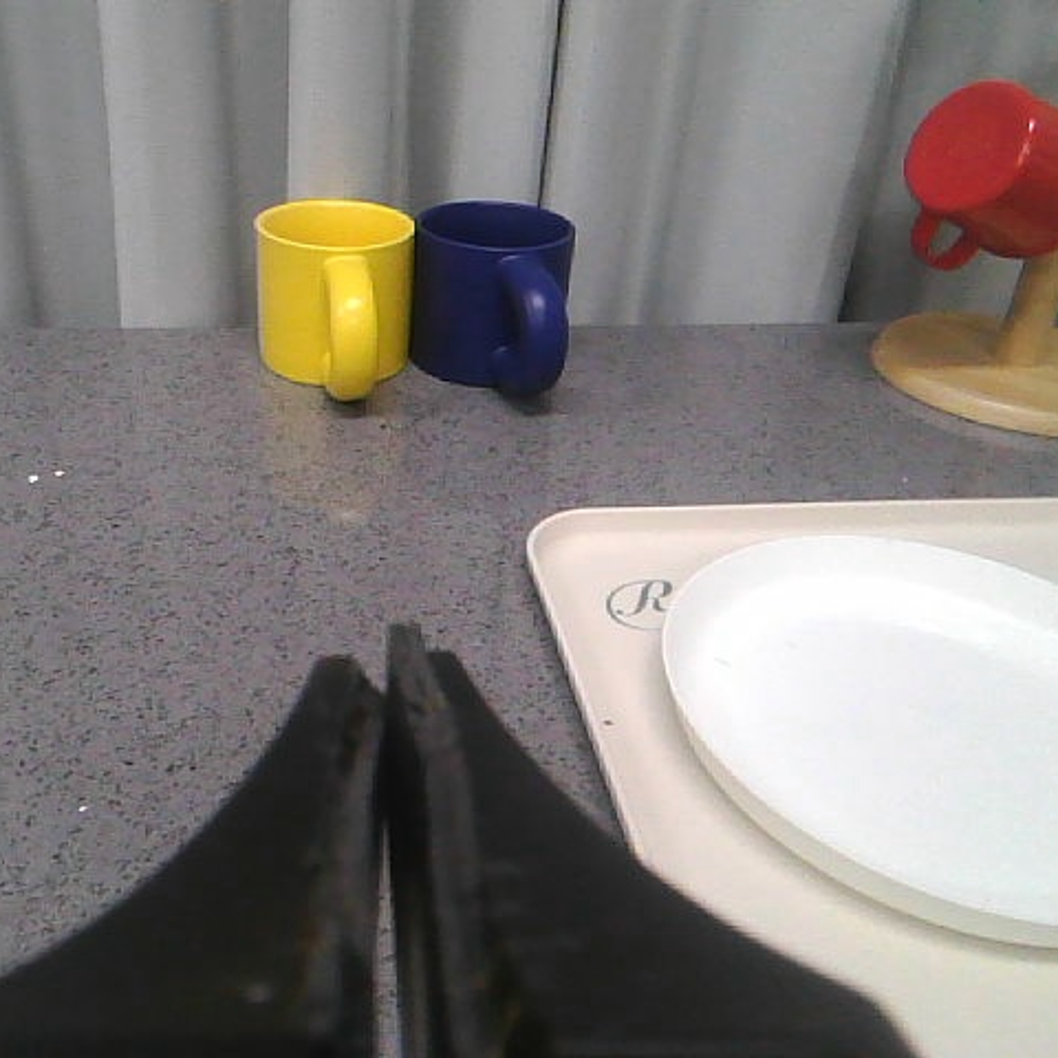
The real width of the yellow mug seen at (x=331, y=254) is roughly 8.3 cm.
